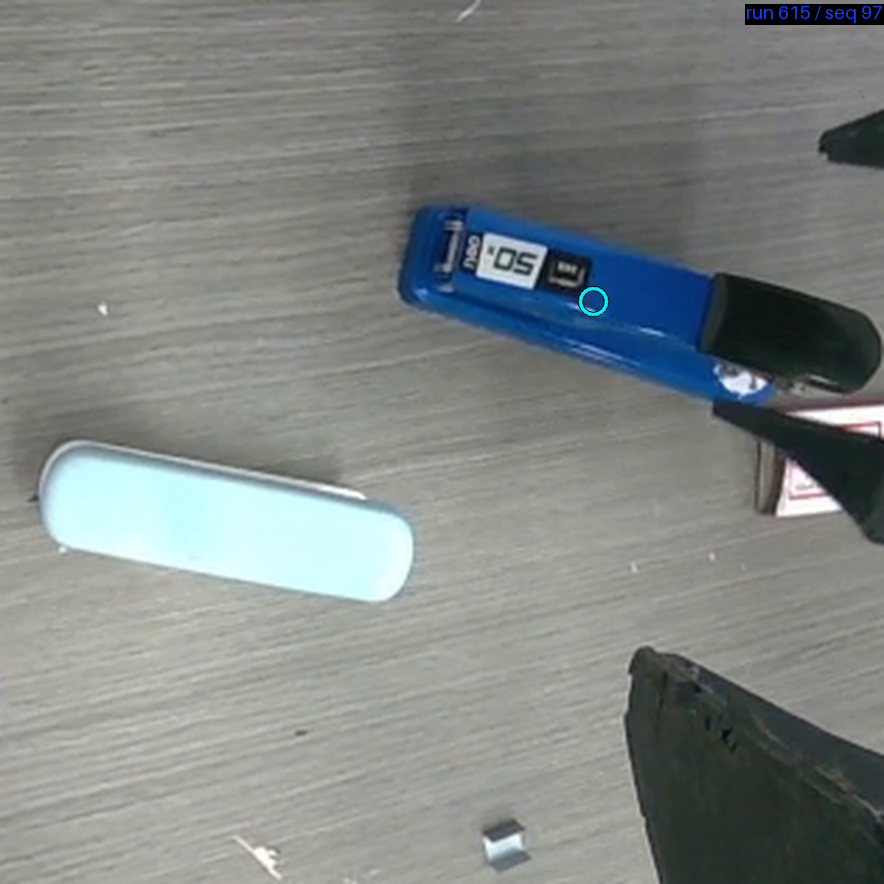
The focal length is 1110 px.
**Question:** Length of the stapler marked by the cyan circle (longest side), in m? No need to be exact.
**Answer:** approx. 0.15 m

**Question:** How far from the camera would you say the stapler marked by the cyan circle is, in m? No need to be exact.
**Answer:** approx. 0.33 m

